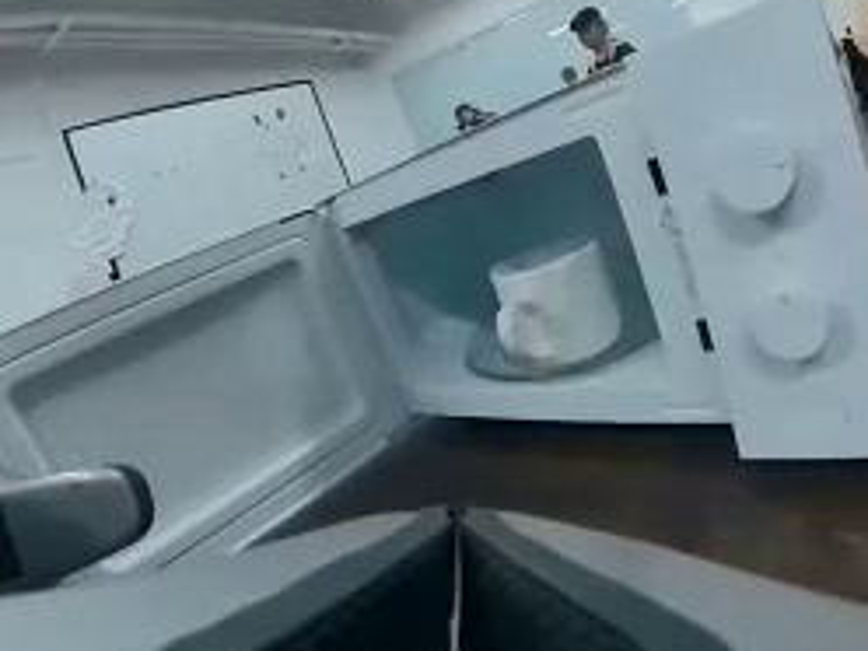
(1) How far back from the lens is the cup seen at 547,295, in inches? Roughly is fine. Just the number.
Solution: 16
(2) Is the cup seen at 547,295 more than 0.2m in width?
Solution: No
